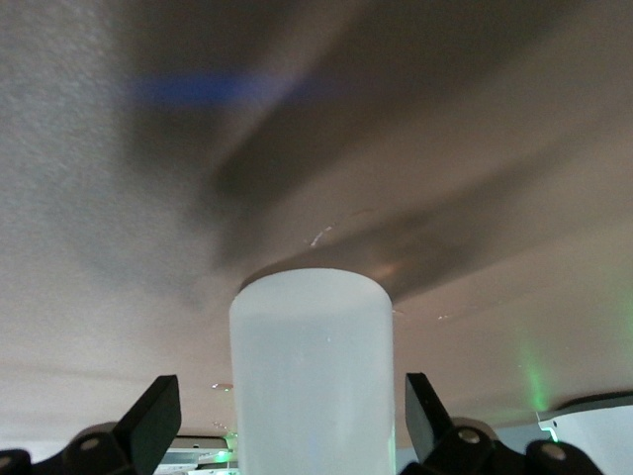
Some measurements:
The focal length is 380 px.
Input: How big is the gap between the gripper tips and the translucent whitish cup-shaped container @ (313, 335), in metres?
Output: 0.034 metres from the fingertips.
